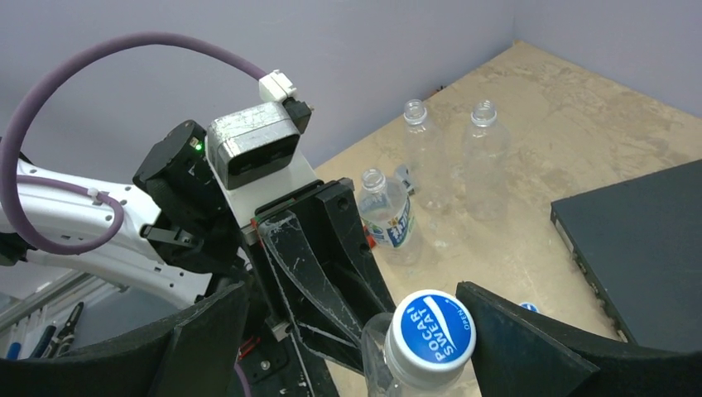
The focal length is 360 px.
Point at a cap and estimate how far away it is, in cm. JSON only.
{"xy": [430, 339], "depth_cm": 12.2}
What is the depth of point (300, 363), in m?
0.55
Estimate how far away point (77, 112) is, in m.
0.57
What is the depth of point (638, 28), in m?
0.58
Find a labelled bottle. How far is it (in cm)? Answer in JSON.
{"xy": [386, 212], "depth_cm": 47.8}
